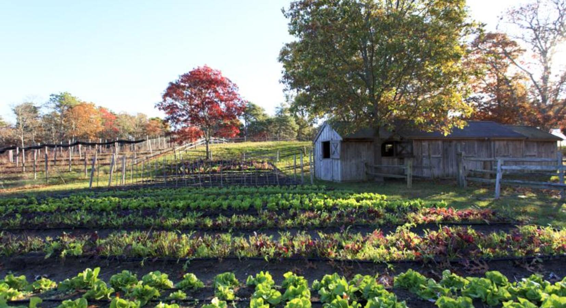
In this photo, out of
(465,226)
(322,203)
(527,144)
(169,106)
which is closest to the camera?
(465,226)

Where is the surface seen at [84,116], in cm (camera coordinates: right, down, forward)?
(-2650, -495, 4075)

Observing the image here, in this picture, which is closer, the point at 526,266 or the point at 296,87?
the point at 526,266

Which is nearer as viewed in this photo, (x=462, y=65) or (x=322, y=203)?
(x=322, y=203)

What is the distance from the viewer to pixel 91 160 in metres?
27.1

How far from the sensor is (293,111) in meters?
15.4

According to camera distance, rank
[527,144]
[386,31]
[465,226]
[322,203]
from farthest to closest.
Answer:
[527,144]
[386,31]
[322,203]
[465,226]

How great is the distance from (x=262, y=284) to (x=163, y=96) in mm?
22965

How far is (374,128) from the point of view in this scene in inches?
654

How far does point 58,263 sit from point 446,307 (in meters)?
5.36

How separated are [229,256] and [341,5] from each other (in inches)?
488

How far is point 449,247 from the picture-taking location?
4414 millimetres

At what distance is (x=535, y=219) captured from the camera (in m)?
7.14

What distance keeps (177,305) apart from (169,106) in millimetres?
22589

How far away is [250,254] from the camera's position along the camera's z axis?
179 inches

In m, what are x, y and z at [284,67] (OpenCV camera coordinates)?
(0.09, -4.87, 17.30)

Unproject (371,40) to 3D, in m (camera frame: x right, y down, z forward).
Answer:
(3.93, -5.04, 13.61)

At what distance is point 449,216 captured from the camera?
6.69 m

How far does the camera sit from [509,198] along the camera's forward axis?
10414 millimetres

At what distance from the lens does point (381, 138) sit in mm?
16469

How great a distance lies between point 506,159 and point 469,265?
830cm

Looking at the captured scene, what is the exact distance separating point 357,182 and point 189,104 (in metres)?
14.6

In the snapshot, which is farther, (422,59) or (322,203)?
(422,59)
